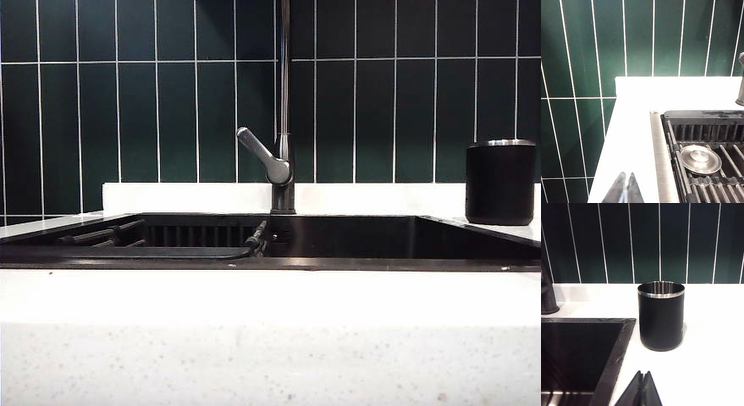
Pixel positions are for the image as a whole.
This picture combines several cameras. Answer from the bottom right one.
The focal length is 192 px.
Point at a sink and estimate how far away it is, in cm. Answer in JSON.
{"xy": [569, 356], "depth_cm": 47.0}
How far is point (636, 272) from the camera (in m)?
0.552
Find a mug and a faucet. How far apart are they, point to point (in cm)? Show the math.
Mug: at (660, 315), depth ≈ 32.1 cm
Faucet: at (541, 284), depth ≈ 46.4 cm
Offset in the image plane ≈ 29.7 cm
Depth offset = 46.4 - 32.1 = 14.3 cm
Distance = sqrt(offset in the image plane^2 + depth offset^2) = sqrt(29.7^2 + 14.3^2) = 33.0 cm
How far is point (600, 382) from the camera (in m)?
0.276
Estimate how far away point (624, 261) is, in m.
0.541
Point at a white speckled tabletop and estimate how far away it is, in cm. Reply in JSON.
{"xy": [737, 338], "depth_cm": 39.0}
